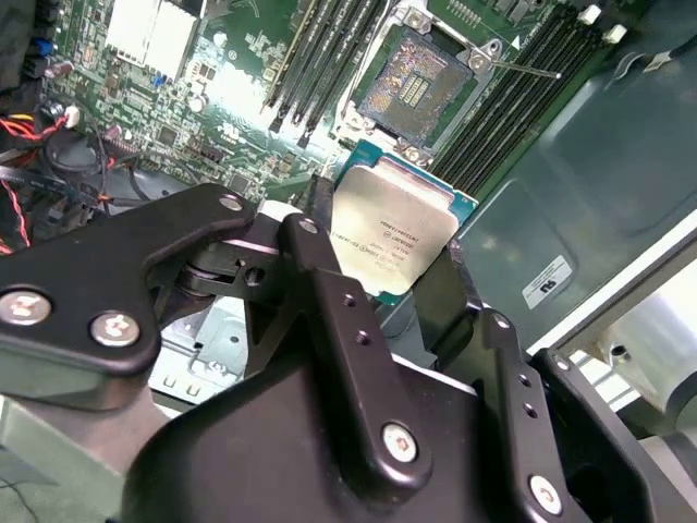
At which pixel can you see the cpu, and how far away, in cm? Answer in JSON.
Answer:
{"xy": [394, 227], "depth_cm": 14.4}

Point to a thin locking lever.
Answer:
[525, 71]

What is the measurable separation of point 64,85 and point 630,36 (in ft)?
1.181

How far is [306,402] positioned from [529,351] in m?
0.164

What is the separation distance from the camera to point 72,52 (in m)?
0.273

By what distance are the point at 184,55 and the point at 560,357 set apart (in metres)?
0.270

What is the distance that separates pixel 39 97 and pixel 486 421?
0.340 meters

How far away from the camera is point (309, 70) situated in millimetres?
273

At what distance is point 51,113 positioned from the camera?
295mm

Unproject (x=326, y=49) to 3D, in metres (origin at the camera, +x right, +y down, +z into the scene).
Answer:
(-0.013, -0.130, 0.266)

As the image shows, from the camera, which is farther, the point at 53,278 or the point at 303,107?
the point at 303,107

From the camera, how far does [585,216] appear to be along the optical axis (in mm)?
225

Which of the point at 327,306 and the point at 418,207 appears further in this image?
the point at 418,207

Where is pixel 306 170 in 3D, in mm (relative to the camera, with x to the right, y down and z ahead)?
(-30, -65, 315)

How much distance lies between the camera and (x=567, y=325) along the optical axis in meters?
0.193

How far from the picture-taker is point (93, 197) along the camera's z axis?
29.0 cm

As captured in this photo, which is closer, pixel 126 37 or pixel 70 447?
pixel 70 447

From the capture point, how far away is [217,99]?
11.32 inches

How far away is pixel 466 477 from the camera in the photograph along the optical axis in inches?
2.84
